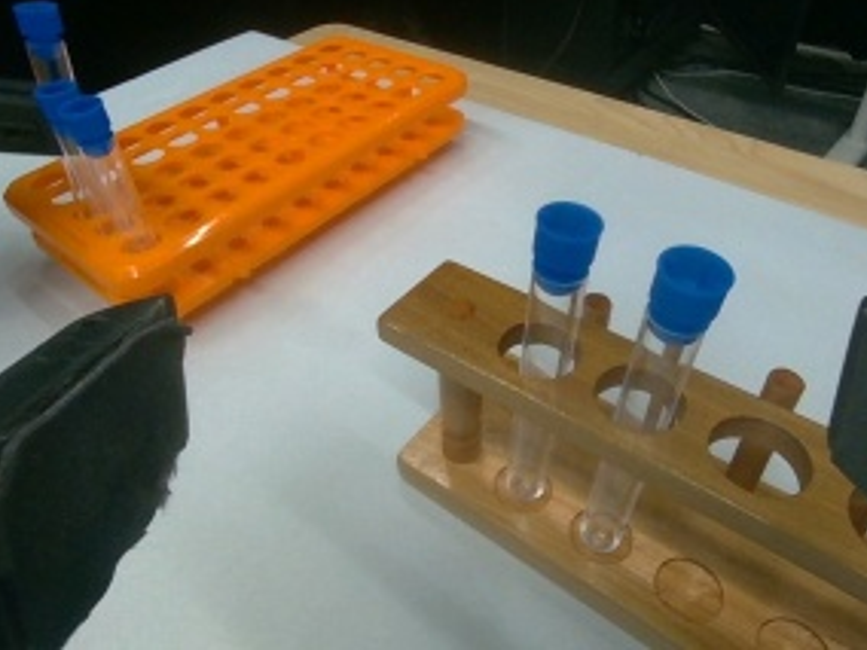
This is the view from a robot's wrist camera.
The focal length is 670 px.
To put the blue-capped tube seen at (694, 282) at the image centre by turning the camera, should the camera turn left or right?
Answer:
right
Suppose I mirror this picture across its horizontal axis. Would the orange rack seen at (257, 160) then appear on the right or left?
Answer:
left
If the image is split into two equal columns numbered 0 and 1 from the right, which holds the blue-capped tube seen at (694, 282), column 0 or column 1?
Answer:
column 0
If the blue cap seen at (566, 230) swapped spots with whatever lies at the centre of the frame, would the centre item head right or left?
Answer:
right
